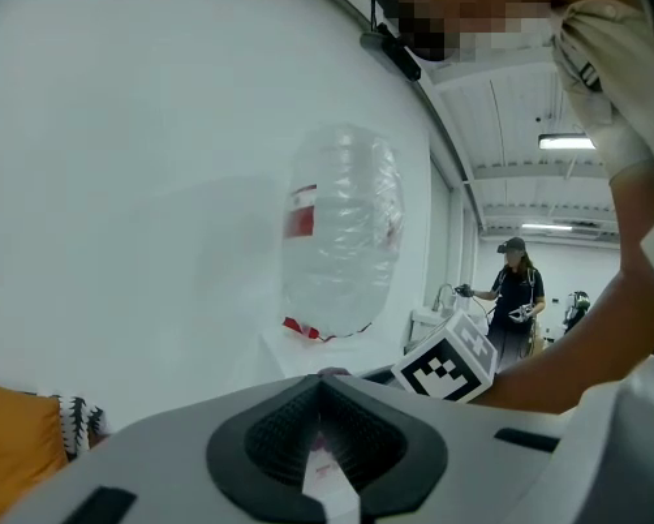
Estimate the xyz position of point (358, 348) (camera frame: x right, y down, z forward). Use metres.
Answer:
(0.075, 0.198, 0.424)

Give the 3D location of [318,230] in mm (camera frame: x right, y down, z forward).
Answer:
(-16, -62, 375)

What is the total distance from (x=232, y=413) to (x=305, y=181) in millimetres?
414

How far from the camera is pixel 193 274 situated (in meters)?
0.436

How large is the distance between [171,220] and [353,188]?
43.2cm

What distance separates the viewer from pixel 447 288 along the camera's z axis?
175.7 centimetres

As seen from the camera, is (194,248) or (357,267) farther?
(194,248)

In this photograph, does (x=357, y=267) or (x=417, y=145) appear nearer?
(x=357, y=267)

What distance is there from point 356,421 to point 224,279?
51.5 cm

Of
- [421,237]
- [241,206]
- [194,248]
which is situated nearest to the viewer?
[194,248]

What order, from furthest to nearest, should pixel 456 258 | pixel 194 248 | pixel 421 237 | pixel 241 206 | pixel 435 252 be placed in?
pixel 456 258
pixel 435 252
pixel 421 237
pixel 241 206
pixel 194 248

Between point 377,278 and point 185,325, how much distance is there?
48.1cm

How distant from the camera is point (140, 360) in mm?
327

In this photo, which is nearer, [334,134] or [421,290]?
[334,134]

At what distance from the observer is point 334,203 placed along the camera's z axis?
374 mm

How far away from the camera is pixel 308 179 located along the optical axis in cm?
40.0

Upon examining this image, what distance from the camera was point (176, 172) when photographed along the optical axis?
397 mm

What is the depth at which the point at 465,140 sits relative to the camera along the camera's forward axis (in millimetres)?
2162

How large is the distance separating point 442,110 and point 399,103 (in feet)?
2.604

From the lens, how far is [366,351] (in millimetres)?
425

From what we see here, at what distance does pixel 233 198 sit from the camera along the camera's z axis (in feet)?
1.671

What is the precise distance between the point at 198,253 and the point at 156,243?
0.106 m

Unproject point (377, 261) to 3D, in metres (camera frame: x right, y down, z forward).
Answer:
(0.101, -0.002, 0.390)
